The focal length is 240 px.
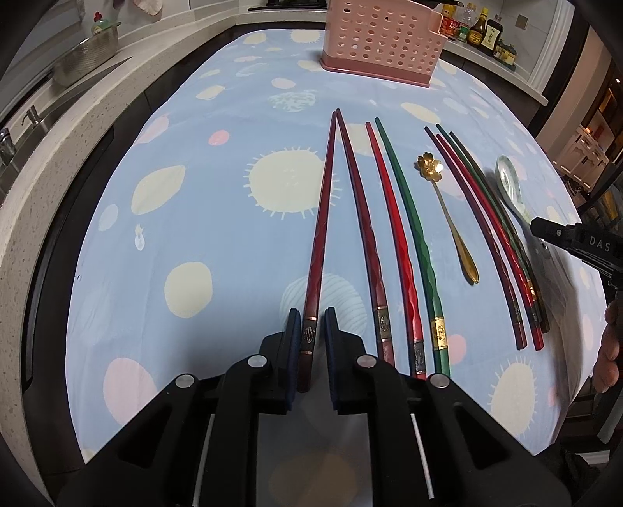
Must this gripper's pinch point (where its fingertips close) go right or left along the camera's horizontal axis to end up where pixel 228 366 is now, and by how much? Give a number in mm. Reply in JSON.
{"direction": "left", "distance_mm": 43}

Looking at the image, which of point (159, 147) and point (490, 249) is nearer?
point (490, 249)

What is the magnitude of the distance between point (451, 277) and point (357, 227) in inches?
2.86

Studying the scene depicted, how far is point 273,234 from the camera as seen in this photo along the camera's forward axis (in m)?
0.145

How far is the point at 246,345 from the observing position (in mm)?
115

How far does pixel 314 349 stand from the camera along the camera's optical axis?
117 mm

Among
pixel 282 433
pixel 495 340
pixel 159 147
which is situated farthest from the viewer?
pixel 159 147

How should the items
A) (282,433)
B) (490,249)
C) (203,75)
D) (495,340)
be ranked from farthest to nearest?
(203,75), (490,249), (495,340), (282,433)

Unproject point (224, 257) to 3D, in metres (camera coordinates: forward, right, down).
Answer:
(0.136, -0.052, 0.003)

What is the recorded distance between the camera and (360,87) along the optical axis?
9.87 inches

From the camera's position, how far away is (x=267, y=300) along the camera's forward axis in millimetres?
127

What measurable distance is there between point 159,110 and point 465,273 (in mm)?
342

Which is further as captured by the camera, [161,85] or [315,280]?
[161,85]

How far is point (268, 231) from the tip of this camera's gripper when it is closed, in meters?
0.057

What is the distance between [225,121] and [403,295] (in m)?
0.211

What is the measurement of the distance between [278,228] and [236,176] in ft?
0.183

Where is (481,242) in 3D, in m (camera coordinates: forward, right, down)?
(0.156, 0.134, -0.008)

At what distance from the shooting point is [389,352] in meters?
0.116

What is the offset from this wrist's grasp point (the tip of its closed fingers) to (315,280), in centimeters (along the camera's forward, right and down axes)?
(0.3, 0.2, -2.0)

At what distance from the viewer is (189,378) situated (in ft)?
0.217

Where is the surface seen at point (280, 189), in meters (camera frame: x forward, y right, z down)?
(0.161, -0.022, -0.044)

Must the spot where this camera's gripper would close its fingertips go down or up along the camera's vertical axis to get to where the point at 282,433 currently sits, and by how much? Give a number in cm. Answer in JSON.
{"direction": "down", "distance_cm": 5.6}

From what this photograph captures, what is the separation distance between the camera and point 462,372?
112 mm

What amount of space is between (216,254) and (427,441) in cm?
13.8

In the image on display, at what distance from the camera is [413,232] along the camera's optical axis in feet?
0.502

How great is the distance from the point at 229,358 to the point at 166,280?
0.202 ft

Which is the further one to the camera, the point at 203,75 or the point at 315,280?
the point at 203,75
